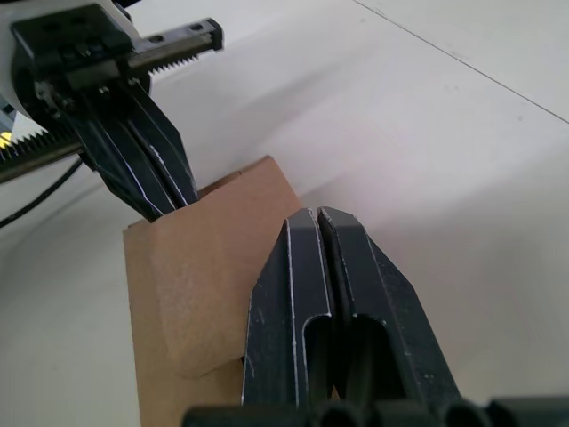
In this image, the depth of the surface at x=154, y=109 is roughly 5.5 in.
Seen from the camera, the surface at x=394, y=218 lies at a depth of 7.2 in.
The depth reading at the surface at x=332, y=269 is 2.8 in.
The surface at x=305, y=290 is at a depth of 2.5 in.
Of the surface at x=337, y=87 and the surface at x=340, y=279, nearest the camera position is the surface at x=340, y=279.
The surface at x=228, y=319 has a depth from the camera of 3.5 in.
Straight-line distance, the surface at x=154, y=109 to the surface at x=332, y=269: 4.2 in.
